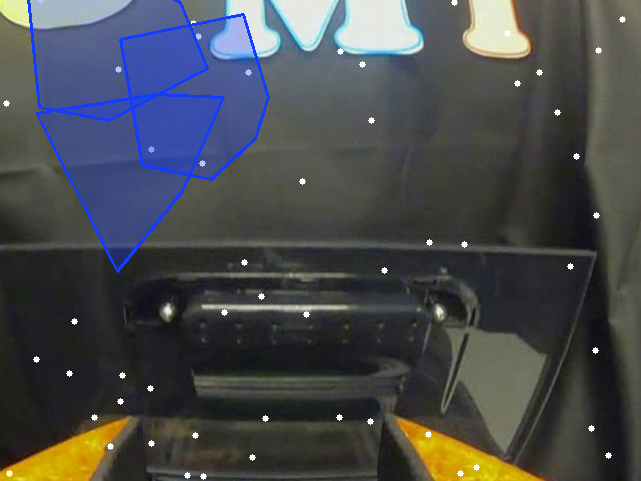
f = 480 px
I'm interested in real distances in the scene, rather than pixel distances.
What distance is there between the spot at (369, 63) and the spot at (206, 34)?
281 millimetres
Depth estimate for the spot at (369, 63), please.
764 millimetres
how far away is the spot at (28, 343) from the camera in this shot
235 millimetres
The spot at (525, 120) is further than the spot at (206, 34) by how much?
159 millimetres
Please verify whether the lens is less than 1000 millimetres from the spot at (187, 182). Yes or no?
yes
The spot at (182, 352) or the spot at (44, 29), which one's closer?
the spot at (182, 352)
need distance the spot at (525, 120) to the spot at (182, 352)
859 millimetres
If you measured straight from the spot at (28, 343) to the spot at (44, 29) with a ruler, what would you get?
696 millimetres
